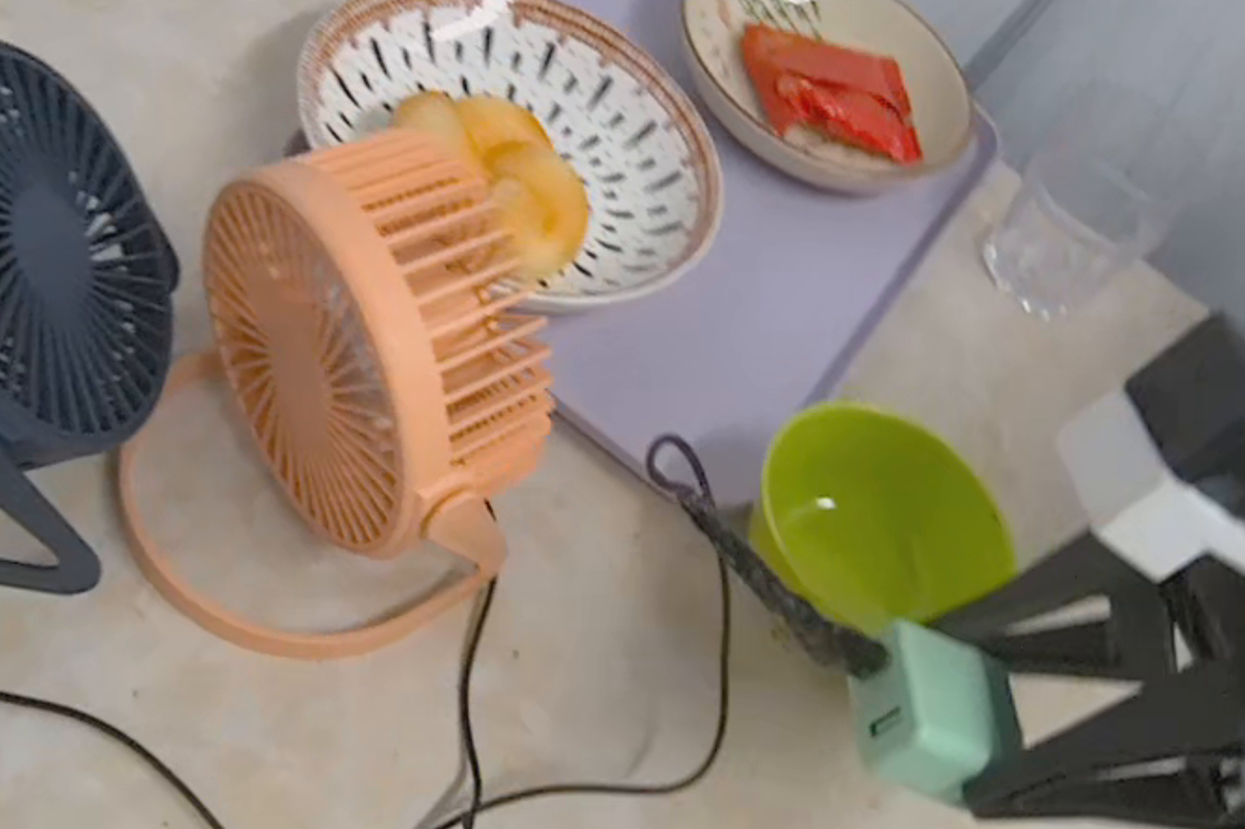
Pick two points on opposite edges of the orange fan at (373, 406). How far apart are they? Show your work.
Real size ≈ 12.2 cm
Opposite edges: (217, 345), (530, 467)
Size in pixels = sqrt((530 - 217)^2 + (467 - 345)^2) = 336 px
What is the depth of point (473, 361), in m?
0.392
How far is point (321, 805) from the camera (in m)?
0.422
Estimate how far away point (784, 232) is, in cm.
64.4
